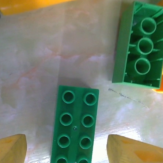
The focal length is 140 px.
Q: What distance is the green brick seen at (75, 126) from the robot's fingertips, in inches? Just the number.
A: 0.6
